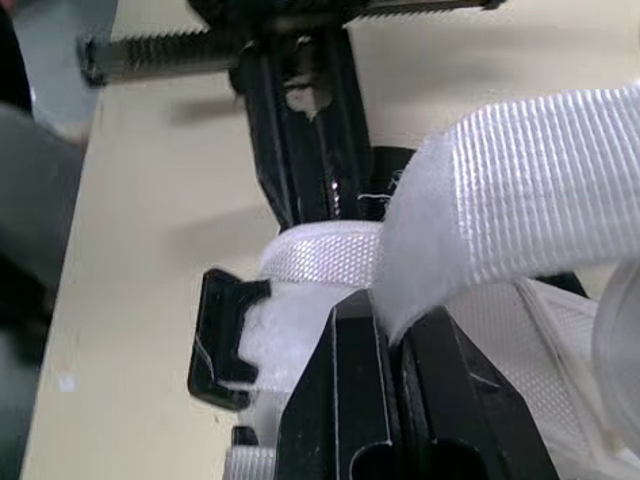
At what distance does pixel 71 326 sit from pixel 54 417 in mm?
26

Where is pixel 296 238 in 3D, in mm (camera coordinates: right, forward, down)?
(-5, 117, 0)

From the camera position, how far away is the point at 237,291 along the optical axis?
0.401ft

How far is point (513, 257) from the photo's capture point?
60mm

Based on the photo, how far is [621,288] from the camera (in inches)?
3.65

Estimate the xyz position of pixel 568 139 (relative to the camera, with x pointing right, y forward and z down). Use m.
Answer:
(0.030, 0.063, -0.012)

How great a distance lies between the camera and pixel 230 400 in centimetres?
12.3

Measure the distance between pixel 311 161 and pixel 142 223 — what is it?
0.066 m

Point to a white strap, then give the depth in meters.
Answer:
(556, 188), 0.061 meters

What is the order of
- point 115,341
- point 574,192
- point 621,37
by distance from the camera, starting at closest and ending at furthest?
point 574,192 → point 115,341 → point 621,37

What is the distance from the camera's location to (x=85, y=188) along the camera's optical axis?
0.174 meters

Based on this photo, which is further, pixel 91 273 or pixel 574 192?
pixel 91 273

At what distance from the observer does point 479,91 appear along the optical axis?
193 millimetres

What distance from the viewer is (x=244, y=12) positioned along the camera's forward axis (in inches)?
5.26

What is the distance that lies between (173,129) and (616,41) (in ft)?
0.595

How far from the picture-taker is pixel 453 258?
64 millimetres

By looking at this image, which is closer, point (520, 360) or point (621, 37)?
point (520, 360)

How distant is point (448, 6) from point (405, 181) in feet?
0.323
